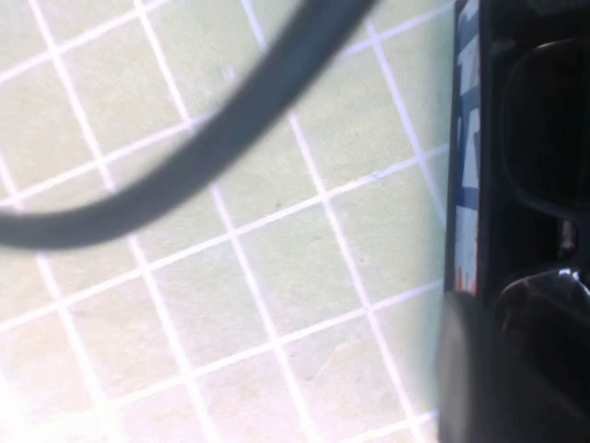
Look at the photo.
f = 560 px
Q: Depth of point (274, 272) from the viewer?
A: Depth: 22.8 cm.
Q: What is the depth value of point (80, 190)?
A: Point (80, 190) sits about 23.6 cm away.
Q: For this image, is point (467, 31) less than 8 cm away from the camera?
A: no
